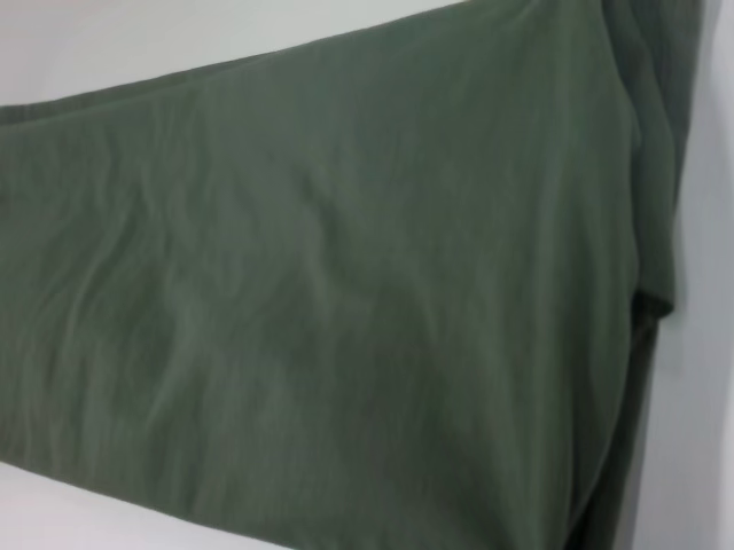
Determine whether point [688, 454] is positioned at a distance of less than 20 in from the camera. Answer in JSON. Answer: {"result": true}
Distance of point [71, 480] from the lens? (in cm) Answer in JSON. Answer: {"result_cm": 31.2}
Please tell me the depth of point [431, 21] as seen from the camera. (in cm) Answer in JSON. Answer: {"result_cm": 30.9}
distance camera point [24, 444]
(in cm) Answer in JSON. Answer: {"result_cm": 33.9}
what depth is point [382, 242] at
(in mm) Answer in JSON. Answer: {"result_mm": 275}
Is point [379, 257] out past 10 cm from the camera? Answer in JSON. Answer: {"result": true}
